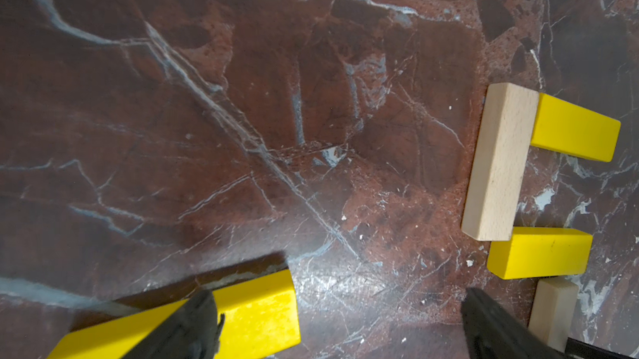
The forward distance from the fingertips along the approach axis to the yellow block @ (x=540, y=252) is 7.0cm.
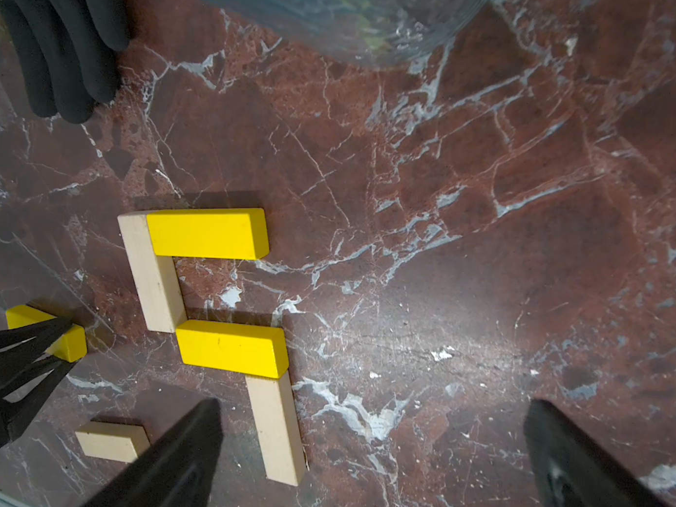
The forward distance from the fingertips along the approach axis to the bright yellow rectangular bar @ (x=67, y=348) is 16.7cm.
